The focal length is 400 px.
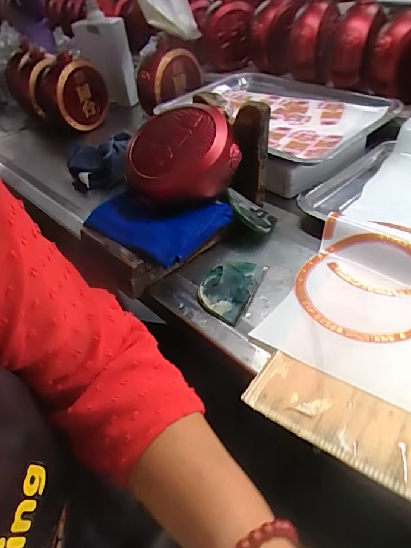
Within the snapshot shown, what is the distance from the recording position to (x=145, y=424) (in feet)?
0.898

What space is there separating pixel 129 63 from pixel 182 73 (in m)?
0.170

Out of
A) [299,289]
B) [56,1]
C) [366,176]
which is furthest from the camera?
[56,1]

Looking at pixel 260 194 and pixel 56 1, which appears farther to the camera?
pixel 56 1

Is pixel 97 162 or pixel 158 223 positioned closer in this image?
pixel 158 223

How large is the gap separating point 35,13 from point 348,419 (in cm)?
106.9

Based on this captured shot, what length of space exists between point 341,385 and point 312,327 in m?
0.065

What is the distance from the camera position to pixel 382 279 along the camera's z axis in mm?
421

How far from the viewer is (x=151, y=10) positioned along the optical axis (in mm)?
688

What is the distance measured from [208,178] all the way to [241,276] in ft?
0.382

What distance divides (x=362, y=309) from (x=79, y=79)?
672 mm

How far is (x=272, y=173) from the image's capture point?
546mm

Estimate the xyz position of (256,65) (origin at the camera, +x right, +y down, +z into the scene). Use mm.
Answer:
(117, -475, 907)

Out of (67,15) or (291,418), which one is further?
(67,15)

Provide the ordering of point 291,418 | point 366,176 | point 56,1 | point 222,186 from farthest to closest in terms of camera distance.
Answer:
point 56,1
point 366,176
point 222,186
point 291,418

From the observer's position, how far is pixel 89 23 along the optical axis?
852 mm

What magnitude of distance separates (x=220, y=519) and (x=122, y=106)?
92.2 cm

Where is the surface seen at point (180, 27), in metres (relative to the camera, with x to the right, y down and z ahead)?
(-0.043, -0.433, 0.700)

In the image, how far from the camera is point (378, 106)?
24.95 inches

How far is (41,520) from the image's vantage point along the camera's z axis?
0.255 m

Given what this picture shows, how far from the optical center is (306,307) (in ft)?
1.330

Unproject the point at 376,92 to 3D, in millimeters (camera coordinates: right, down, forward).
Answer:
(274, -290, 638)

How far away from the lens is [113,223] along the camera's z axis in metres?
0.480
